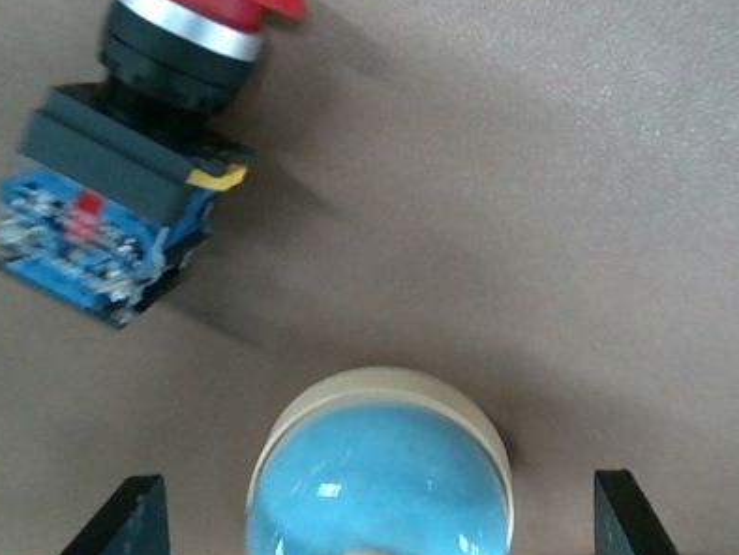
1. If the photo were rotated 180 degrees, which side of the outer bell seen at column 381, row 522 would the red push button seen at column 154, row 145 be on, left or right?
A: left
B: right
B
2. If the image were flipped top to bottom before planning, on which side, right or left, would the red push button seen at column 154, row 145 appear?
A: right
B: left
B
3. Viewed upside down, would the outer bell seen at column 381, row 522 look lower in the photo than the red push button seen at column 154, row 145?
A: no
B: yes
A
